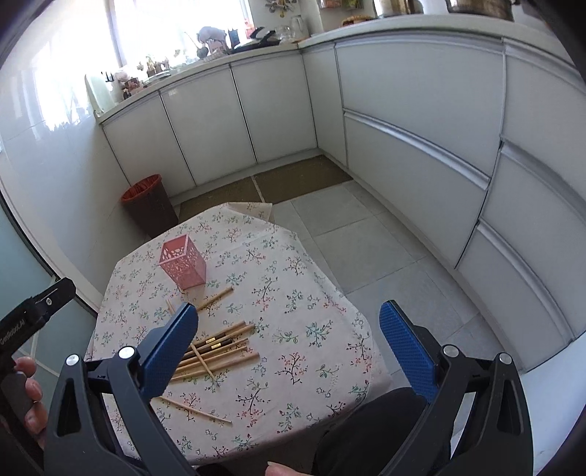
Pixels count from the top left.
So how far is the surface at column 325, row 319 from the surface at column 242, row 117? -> ~45.4 inches
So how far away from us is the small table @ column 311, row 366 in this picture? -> ~12.8 inches
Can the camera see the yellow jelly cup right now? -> no
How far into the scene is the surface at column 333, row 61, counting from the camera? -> ~28.7 inches
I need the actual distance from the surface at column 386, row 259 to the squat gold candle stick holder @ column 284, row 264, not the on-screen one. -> I can't see the squat gold candle stick holder here.
